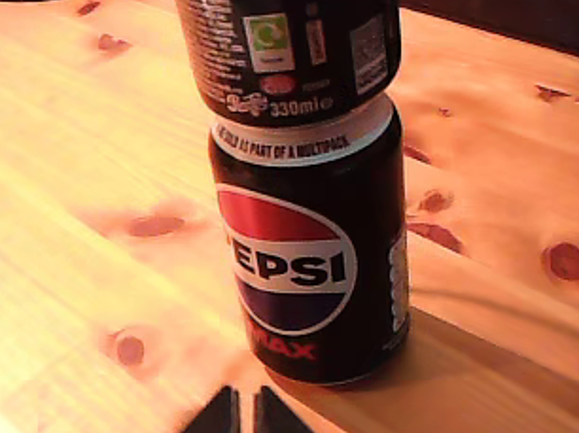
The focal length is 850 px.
[request] the depth at pixel (498, 403), in inches? Format: JSON
[reply] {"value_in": 12.3}
[request] the depth at pixel (35, 362), in inches? Format: JSON
[reply] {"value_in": 14.0}
[request] the depth at pixel (78, 120), in inches? Format: JSON
[reply] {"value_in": 20.3}
[request] the depth at pixel (129, 12), in inches? Format: JSON
[reply] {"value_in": 25.0}
[request] the depth at pixel (354, 193), in inches? Format: JSON
[reply] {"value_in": 10.5}
[request] the depth at pixel (284, 195), in inches? Format: JSON
[reply] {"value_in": 10.5}
[request] Distance of pixel (343, 284) from the lens, in inches? Format: JSON
[reply] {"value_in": 11.4}
[request] How far is pixel (35, 362) to pixel (343, 284), in inches? Format: JSON
[reply] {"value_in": 5.8}
